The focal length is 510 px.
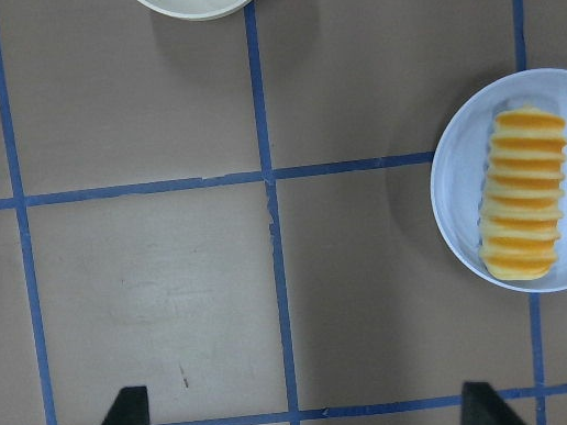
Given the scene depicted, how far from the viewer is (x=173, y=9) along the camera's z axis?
0.425 meters

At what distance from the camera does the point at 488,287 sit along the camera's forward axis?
1.630 ft

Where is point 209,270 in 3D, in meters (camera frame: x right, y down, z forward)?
(-0.071, 0.056, 0.487)

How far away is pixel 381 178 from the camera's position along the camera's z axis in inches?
19.02

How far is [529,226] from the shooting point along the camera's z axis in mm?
445

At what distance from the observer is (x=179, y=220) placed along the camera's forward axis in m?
0.482

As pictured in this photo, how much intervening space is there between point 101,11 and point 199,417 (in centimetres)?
39.9

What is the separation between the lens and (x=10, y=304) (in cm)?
48.5

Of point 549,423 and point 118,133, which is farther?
point 549,423

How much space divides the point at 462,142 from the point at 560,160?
0.268 feet

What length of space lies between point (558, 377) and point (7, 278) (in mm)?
545

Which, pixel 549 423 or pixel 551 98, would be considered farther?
pixel 549 423

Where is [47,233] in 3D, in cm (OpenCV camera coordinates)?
(-22.6, 2.0, 48.0)

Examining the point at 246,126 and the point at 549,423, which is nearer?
the point at 246,126

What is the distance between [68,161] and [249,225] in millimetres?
181

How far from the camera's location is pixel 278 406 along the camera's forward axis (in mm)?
502

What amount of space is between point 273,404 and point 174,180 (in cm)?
24.0

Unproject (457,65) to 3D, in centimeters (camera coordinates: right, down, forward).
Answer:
(16.0, -13.5, 47.5)

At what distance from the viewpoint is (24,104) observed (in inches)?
18.39

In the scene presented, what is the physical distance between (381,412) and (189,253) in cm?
24.5

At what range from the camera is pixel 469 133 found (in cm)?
47.5
